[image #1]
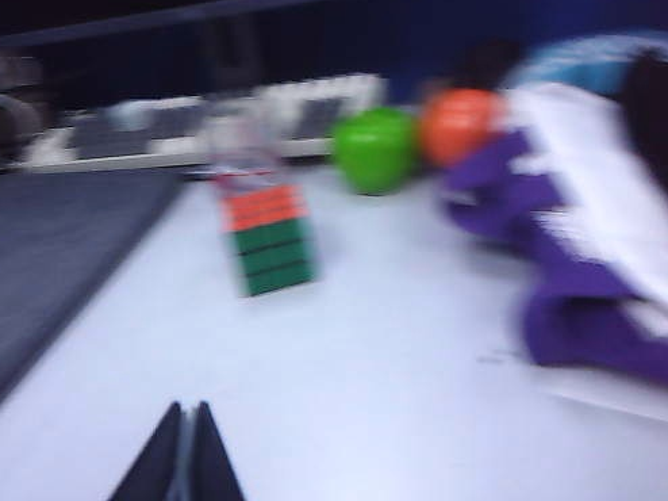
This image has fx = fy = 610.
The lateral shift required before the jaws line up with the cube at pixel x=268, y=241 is 1.9 centimeters right.
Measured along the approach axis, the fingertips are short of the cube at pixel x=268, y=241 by 29.7 centimeters.
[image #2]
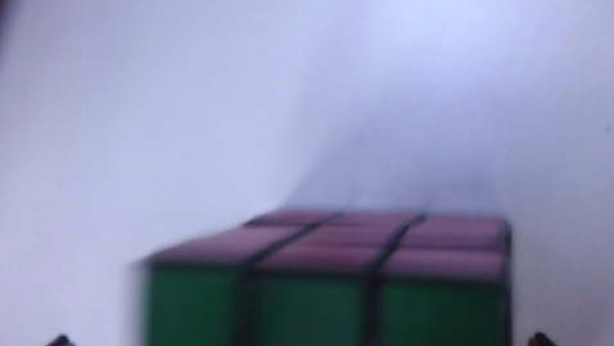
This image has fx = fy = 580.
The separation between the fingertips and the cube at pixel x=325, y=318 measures 1.8 centimeters.
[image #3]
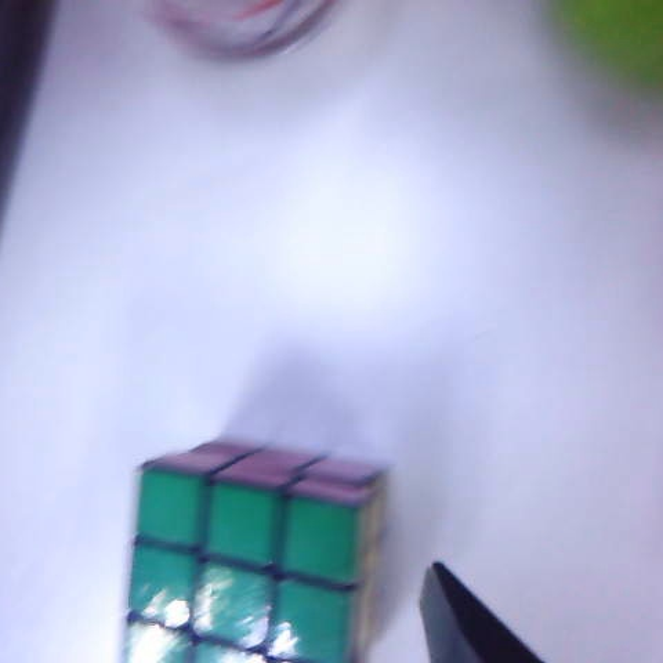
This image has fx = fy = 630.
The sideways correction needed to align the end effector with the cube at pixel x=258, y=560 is 1.3 centimeters right.
